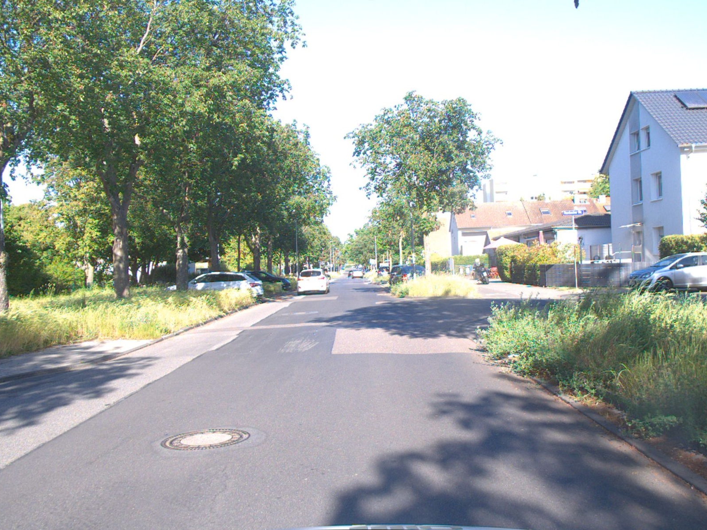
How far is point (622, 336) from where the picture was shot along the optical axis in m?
7.98

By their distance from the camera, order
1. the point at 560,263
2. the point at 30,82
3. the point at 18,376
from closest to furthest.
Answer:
the point at 18,376, the point at 30,82, the point at 560,263

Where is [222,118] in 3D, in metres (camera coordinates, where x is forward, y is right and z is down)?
(23.65, -4.33, -4.63)

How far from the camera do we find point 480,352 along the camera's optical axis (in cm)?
1253

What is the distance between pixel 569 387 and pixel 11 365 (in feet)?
31.3

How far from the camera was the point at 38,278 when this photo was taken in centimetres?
3771

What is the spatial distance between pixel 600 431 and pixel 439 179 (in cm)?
2819

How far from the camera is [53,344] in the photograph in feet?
50.9

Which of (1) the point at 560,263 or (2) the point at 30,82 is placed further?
(1) the point at 560,263

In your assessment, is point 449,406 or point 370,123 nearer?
point 449,406

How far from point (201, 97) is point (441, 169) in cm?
1406

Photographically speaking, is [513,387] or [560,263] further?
[560,263]

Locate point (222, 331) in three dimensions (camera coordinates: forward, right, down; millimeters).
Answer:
(18531, -3377, 1650)

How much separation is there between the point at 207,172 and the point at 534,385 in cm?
2605

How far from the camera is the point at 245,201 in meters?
40.0

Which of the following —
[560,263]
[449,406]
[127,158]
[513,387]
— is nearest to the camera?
[449,406]

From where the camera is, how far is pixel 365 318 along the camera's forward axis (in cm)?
2038

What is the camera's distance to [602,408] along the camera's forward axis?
7471mm

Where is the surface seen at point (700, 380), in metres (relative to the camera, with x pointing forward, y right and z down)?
(6.40, 3.14, 1.00)

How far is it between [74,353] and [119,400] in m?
6.45

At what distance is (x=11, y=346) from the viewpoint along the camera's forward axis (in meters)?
14.2

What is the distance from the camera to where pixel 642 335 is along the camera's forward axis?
26.7 ft

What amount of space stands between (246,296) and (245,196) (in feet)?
37.4
